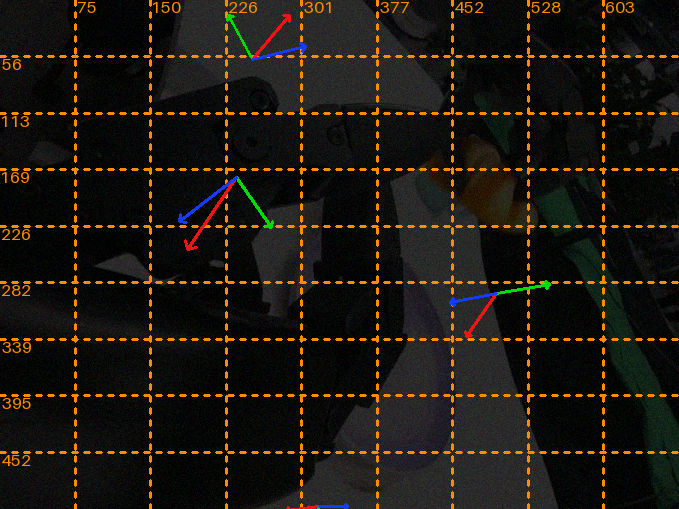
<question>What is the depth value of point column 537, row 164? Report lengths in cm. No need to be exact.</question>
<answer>28 centimetres</answer>
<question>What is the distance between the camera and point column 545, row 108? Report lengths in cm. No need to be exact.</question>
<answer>25 centimetres</answer>
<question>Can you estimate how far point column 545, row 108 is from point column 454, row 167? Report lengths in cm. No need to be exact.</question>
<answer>6 centimetres</answer>
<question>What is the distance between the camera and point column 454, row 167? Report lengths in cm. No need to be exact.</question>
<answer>28 centimetres</answer>
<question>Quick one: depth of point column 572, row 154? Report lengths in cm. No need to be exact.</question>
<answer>26 centimetres</answer>
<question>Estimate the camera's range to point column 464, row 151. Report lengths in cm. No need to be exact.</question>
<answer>28 centimetres</answer>
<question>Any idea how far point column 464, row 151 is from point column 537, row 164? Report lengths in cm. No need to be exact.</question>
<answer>5 centimetres</answer>
